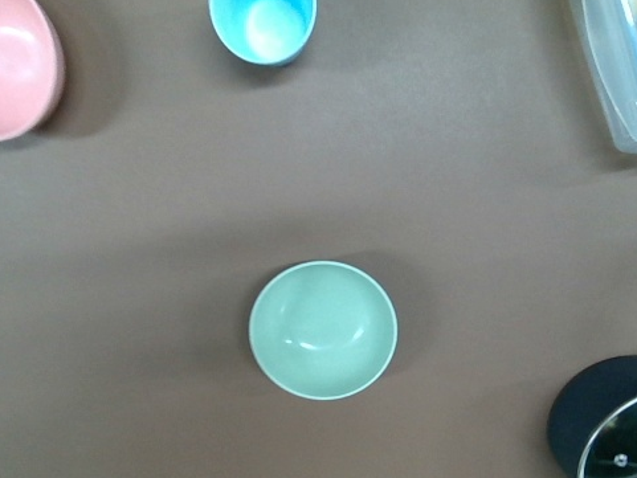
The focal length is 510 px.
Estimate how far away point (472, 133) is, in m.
0.461
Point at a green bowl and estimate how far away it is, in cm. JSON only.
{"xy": [321, 318], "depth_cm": 51.4}
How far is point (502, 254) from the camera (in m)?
0.496
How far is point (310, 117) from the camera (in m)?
0.460
